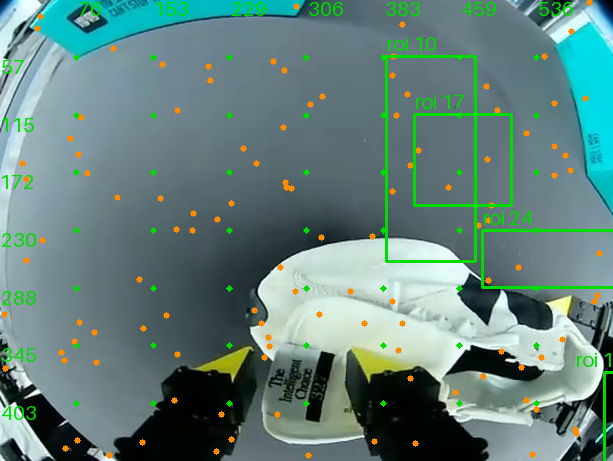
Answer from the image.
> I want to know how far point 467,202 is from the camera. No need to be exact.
17 cm
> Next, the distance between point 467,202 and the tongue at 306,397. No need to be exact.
18 cm
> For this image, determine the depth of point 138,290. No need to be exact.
18 cm
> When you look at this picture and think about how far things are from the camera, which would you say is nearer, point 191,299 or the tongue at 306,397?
The tongue at 306,397
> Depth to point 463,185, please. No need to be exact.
17 cm
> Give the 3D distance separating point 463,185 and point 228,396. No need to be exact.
21 cm
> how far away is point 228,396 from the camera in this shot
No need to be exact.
7 cm
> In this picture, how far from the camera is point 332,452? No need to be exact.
17 cm
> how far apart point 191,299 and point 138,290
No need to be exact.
6 cm
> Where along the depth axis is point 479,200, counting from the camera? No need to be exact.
17 cm
